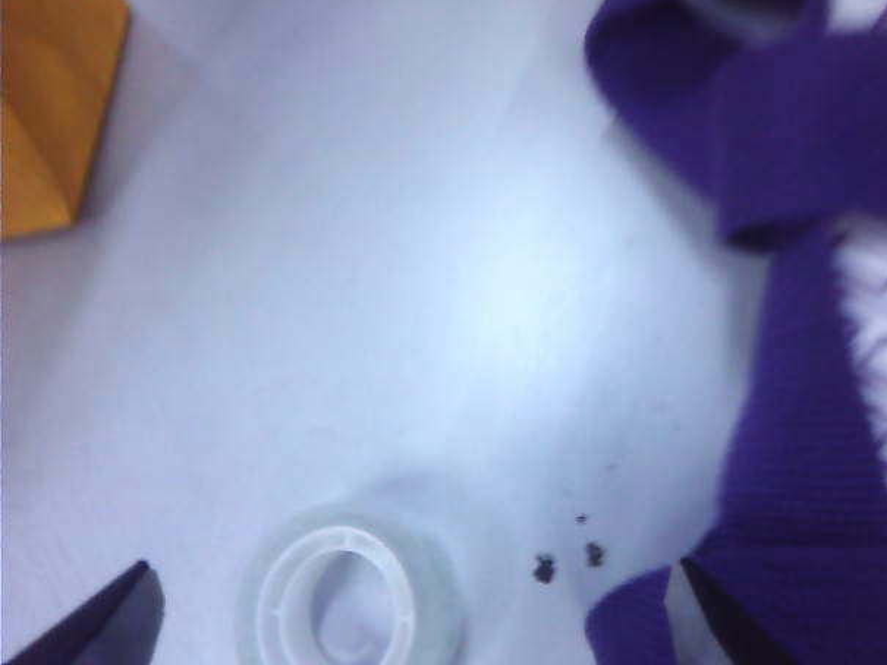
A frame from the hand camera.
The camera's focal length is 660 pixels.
* **the tape at pixel (351, 586) left or right of hand:** Left
* **Image up/down needed from the gripper axis for the tape at pixel (351, 586):** Down
* **the tape at pixel (351, 586) forward distance from tips along the approach axis:** 0.040 meters
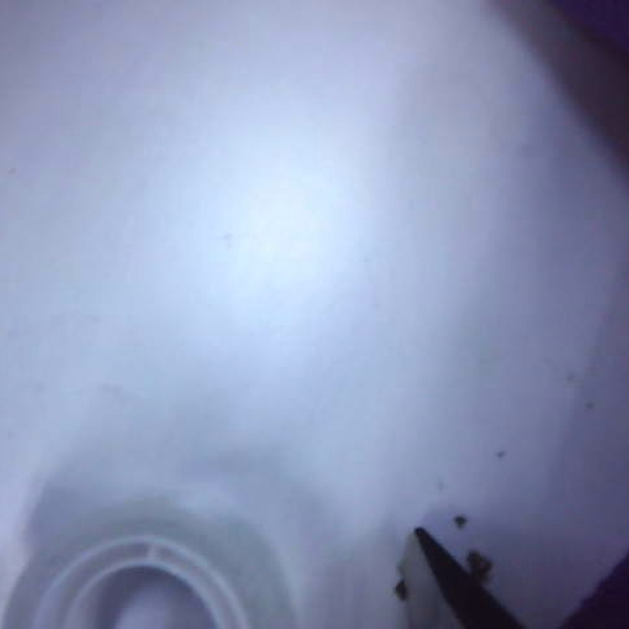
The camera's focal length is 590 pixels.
* **Image up/down needed from the gripper axis for the roll:** Down
